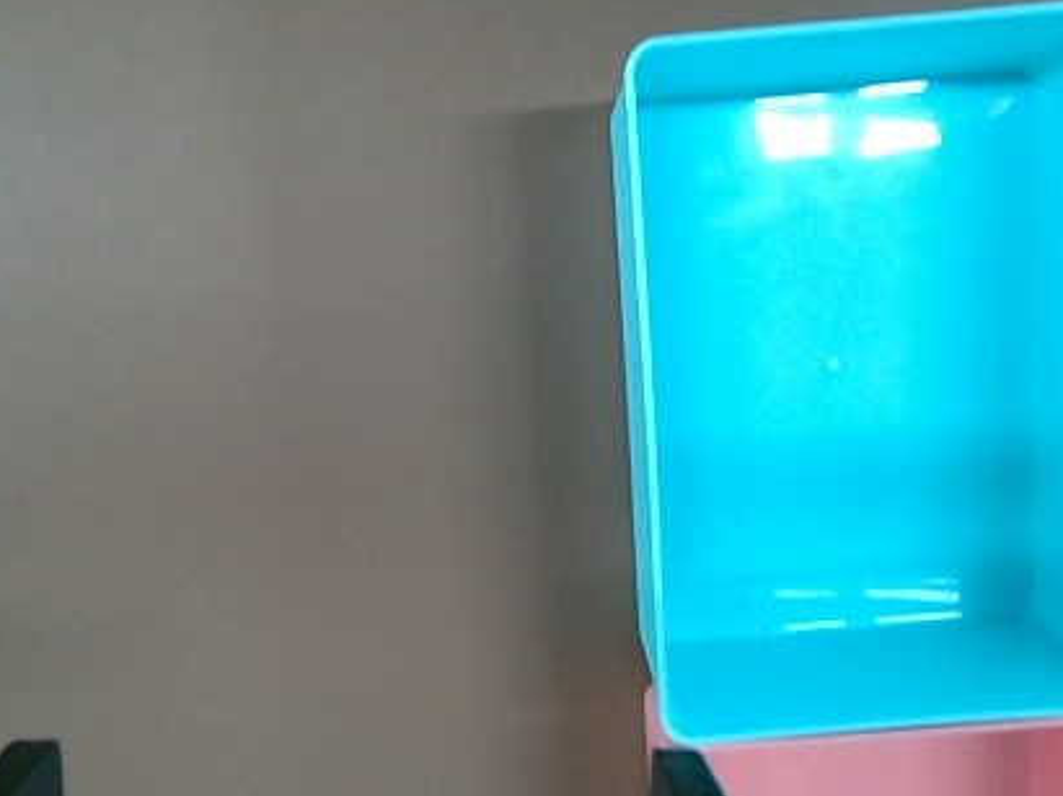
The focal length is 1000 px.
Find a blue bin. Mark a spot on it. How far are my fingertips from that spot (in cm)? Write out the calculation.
Where the fingertips would meet: at (364, 771), depth ≈ 16.4 cm
Blue bin: at (903, 233), depth ≈ 52.9 cm
Forward = object depth - fingertip depth = 52.9 - 16.4 = 36.5 cm
Right of the fingertips ≈ 26.2 cm
Down from the fingertips ≈ -15.2 cm
Total distance = √(forward² + right² + down²) = √(36.5² + 26.2² + (-15.2)²) = 47.4 cm
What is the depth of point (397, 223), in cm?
53.3
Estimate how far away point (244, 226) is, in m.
0.535
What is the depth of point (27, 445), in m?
0.552
